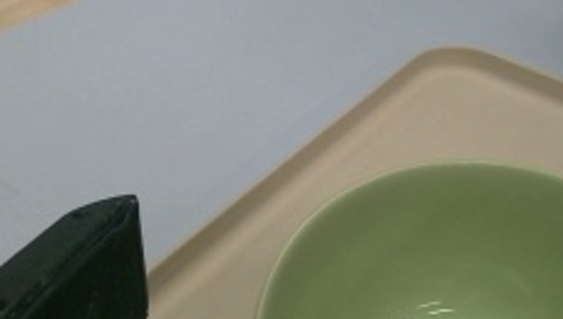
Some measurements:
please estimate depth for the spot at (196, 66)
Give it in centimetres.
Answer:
31.8 centimetres.
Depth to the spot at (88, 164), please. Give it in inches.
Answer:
10.2 inches.
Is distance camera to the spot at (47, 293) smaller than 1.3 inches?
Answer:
Nope.
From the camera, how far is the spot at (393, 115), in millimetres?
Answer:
278 millimetres.
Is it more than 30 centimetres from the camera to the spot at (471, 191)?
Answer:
Nope.
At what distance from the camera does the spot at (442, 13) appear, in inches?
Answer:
14.2 inches.
